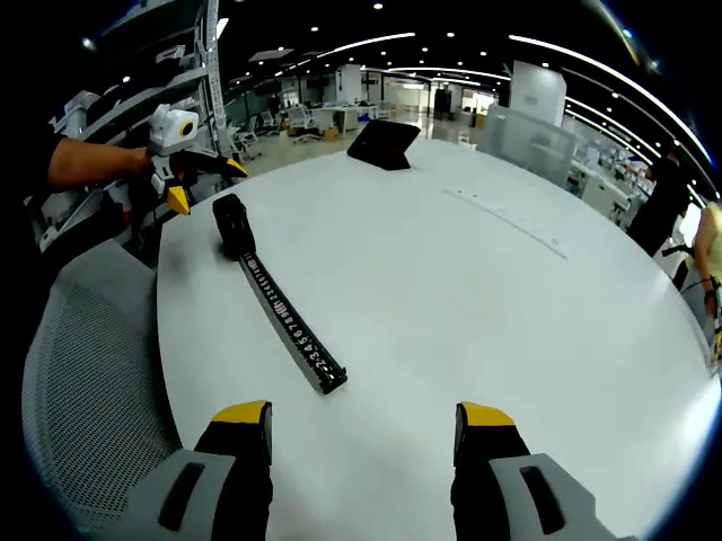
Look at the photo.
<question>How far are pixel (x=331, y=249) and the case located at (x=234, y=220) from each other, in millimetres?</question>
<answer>The distance is about 150 mm.</answer>
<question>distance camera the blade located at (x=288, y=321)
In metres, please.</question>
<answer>0.23 m, roughly.</answer>
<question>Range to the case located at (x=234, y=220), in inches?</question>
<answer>Somewhere near 12 in.</answer>
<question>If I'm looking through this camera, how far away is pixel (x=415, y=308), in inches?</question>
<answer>About 10 in.</answer>
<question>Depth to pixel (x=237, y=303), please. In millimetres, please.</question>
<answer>The camera is 260 mm from pixel (x=237, y=303).</answer>
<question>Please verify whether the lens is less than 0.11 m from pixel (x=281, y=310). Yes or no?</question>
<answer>No.</answer>
